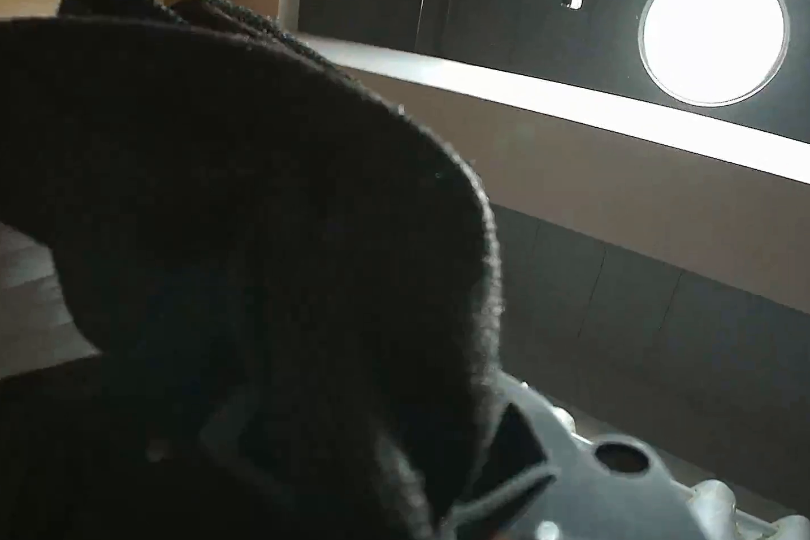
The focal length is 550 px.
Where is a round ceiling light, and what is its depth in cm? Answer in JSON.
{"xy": [712, 32], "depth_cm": 157.3}
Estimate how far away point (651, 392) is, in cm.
378.4
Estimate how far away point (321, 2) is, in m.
3.239
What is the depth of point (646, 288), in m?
3.592
